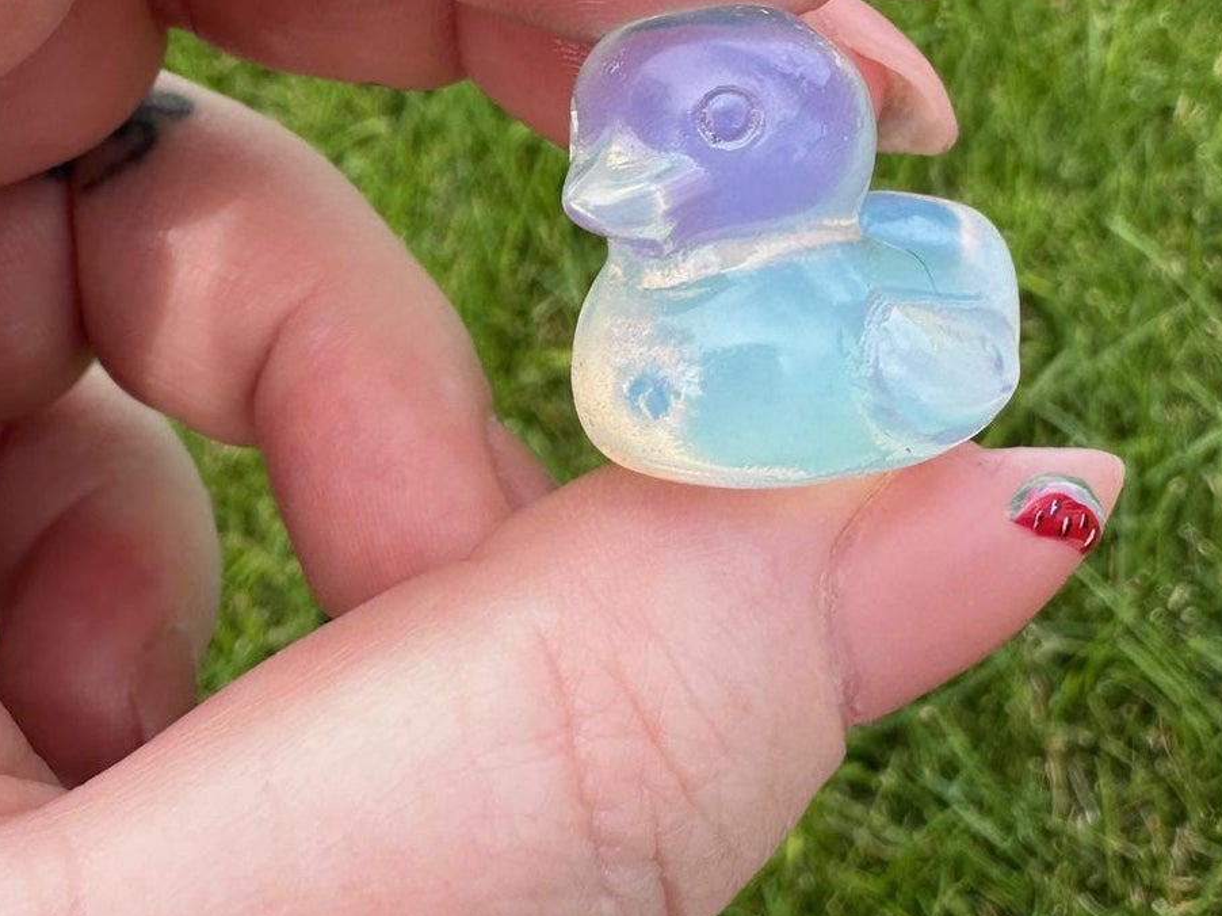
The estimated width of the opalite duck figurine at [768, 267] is 1.9 centimeters.
